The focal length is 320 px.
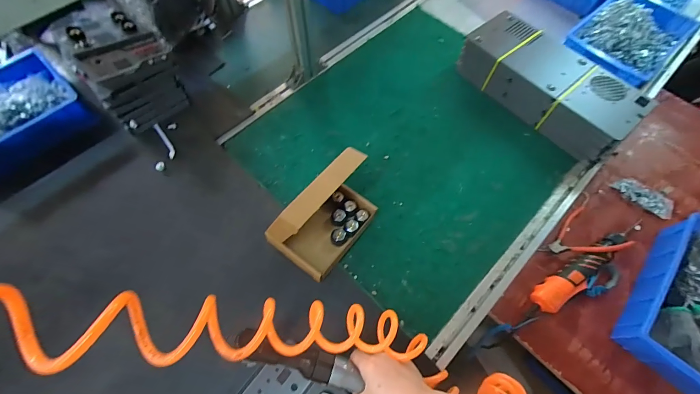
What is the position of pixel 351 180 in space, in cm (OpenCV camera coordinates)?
(0.2, -3.5, 67.1)

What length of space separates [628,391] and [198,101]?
3.320 ft

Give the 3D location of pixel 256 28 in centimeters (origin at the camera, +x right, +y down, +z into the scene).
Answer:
(-25.3, -45.5, 87.5)

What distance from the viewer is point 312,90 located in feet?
2.577

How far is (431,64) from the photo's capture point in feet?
2.733

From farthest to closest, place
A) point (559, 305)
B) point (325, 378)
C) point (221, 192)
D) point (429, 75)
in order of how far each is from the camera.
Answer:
1. point (429, 75)
2. point (221, 192)
3. point (559, 305)
4. point (325, 378)

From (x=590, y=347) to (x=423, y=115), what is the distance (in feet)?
1.818

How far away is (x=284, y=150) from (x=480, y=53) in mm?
501

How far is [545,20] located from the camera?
0.916 m

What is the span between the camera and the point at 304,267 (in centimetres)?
56.8

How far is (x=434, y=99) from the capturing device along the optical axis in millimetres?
771

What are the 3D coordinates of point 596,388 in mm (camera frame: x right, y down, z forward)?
(417, 323, 547)

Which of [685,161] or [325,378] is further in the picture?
[685,161]

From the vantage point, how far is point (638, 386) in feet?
1.797

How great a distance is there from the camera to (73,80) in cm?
74.6

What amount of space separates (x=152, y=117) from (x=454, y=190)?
659 mm

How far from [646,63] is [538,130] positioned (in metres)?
0.321

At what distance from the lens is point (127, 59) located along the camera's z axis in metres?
0.643

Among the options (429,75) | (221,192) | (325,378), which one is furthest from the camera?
(429,75)

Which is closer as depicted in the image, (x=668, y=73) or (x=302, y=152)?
(x=302, y=152)

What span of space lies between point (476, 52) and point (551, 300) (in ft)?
1.812

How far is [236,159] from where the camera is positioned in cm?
69.7

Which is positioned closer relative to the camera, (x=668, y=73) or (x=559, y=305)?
(x=559, y=305)
